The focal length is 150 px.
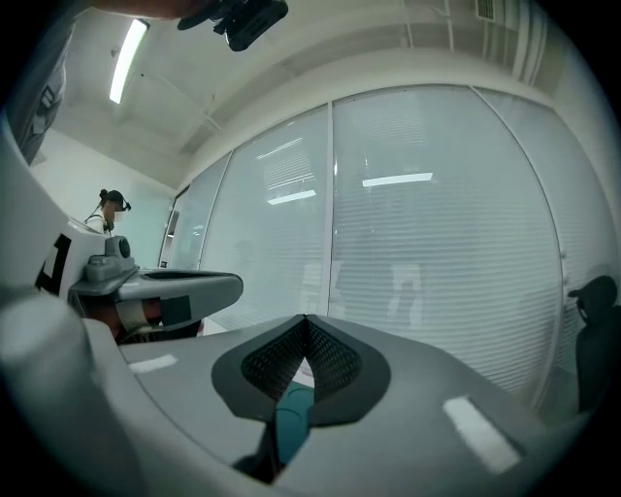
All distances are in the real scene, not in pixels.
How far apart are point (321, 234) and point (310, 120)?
846 millimetres

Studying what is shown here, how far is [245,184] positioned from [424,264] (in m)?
1.107

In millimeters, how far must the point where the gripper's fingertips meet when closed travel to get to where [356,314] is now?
439

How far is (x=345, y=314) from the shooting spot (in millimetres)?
483

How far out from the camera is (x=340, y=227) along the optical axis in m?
0.572

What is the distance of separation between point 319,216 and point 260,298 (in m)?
0.467

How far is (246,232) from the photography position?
80.5cm

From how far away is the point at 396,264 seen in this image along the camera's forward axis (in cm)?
44.8

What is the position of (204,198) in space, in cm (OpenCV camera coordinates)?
(-106.6, -47.4, 125.1)

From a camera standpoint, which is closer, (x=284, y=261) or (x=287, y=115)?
(x=284, y=261)

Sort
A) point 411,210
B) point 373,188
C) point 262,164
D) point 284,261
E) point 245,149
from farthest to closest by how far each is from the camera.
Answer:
point 245,149, point 262,164, point 284,261, point 373,188, point 411,210

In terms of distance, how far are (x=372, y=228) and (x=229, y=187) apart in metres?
1.098

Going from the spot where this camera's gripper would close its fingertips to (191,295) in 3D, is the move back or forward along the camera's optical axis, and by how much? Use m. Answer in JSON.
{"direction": "back", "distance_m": 0.027}

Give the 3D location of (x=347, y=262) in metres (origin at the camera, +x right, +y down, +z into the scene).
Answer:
(0.139, 0.063, 0.527)

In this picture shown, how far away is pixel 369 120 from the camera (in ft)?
2.033

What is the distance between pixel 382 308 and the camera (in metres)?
0.434

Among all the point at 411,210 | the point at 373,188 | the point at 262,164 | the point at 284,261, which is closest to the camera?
the point at 411,210

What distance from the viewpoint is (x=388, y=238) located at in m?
0.478

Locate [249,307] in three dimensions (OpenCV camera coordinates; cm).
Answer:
(-30.0, 30.8, 66.9)

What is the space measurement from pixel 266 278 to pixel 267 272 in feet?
0.092

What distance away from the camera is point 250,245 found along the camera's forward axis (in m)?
0.766

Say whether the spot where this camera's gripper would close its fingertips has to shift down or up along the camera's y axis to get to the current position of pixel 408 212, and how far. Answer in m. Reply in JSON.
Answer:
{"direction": "up", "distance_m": 0.174}

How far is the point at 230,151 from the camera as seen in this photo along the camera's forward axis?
1.248 meters

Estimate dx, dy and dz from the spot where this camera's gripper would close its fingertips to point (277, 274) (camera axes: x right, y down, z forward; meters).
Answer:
(-0.143, 0.077, 0.541)

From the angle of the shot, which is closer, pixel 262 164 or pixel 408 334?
pixel 408 334

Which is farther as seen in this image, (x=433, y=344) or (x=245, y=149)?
(x=245, y=149)

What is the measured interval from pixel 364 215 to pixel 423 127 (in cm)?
55.8
